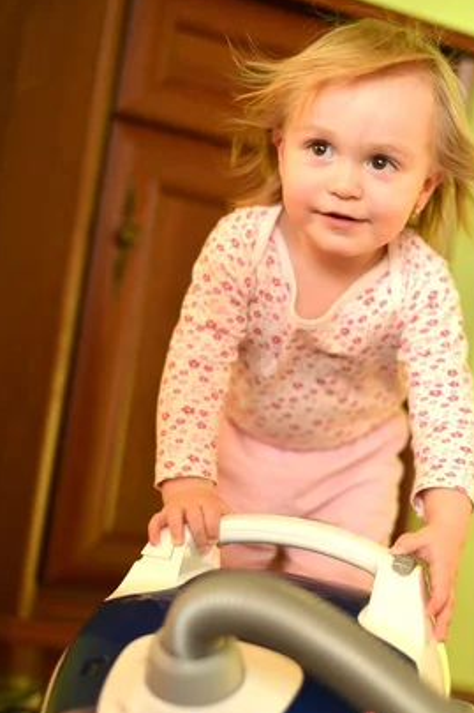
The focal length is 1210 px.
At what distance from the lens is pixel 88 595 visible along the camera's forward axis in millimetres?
1518

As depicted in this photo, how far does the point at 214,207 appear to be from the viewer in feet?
5.16

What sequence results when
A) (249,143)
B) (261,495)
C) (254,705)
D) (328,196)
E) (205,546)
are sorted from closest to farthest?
(254,705) < (205,546) < (328,196) < (261,495) < (249,143)

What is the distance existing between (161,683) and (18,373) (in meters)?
0.96

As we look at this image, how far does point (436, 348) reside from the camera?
3.35 ft

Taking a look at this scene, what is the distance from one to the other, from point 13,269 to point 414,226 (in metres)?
0.59

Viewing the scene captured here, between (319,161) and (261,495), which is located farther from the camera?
(261,495)

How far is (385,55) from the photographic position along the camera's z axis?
3.23ft

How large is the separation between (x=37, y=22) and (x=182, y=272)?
0.37 metres

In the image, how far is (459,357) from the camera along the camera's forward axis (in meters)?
1.01

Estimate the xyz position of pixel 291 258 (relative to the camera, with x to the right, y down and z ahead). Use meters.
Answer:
(0.05, -0.09, 1.10)

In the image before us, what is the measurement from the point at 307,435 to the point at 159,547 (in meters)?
0.41

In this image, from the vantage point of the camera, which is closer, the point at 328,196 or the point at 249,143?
the point at 328,196

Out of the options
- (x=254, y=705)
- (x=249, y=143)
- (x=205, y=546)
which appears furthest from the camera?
(x=249, y=143)

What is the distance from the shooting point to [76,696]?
25.1 inches

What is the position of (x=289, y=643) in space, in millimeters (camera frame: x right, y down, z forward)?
(26, 141, 590)

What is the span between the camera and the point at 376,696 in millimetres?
578

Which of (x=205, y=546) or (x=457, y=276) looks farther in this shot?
(x=457, y=276)

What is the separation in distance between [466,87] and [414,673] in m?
1.07

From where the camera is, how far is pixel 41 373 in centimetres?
151

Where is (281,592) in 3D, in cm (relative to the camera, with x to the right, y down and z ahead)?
(2, 12, 60)

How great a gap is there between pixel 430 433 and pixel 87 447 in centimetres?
67

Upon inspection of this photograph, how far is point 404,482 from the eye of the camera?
60.0 inches
